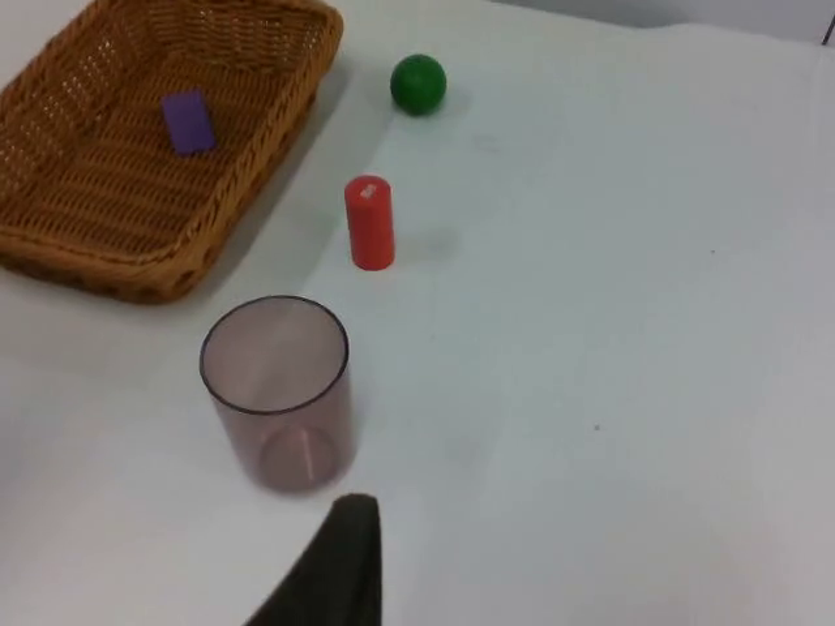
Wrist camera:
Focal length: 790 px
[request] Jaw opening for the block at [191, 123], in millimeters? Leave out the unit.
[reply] 32
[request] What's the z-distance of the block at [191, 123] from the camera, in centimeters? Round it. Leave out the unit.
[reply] 58
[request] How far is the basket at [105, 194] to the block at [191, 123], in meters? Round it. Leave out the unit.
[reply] 0.08
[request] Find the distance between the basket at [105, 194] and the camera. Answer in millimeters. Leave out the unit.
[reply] 568
